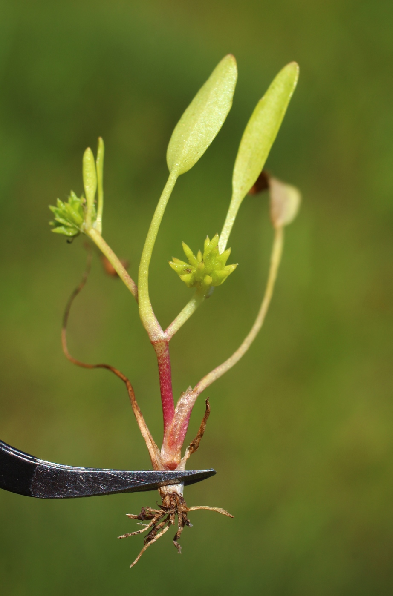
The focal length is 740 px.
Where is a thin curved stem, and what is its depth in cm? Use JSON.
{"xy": [235, 357], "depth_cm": 6.7}
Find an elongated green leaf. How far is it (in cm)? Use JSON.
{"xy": [258, 141], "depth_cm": 6.7}
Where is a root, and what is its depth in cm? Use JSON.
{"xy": [166, 521], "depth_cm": 6.6}
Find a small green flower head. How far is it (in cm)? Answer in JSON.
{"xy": [204, 266], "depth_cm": 6.2}
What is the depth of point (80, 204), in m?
0.065
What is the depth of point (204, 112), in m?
0.065
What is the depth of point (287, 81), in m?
0.065
